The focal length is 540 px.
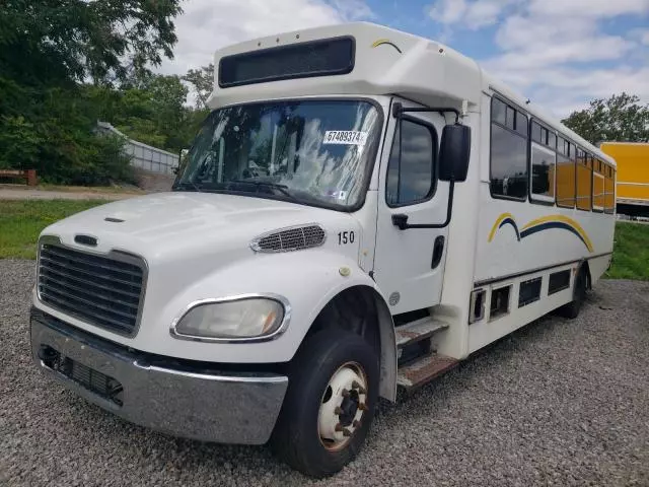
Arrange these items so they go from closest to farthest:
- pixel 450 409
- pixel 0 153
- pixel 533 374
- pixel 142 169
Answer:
pixel 450 409 → pixel 533 374 → pixel 0 153 → pixel 142 169

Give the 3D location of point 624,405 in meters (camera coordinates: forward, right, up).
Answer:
(5.06, 2.83, -1.53)

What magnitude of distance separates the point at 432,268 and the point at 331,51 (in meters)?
1.96

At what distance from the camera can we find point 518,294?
6078 mm

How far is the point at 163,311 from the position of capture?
2.85 metres

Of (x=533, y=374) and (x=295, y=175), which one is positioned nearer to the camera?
(x=295, y=175)

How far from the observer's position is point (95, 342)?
3117mm

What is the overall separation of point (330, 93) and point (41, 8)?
24.5m

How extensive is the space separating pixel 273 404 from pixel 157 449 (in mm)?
1122

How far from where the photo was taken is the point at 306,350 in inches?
127

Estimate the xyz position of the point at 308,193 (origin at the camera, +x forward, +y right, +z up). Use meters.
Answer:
(3.79, -0.11, 0.36)

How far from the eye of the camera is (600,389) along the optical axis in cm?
544

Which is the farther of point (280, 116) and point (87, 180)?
point (87, 180)

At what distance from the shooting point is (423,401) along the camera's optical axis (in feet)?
15.5

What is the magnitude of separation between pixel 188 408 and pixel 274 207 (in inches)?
55.8

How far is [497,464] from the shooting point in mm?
3730

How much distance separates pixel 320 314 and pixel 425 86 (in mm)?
1953

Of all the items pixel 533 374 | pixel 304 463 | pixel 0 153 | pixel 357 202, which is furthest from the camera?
pixel 0 153

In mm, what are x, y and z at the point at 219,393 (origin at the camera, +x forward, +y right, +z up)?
(2832, -555, -791)

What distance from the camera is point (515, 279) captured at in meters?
5.92

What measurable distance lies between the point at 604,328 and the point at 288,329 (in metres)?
7.08

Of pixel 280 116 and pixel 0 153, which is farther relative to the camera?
pixel 0 153

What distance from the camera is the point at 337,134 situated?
389cm
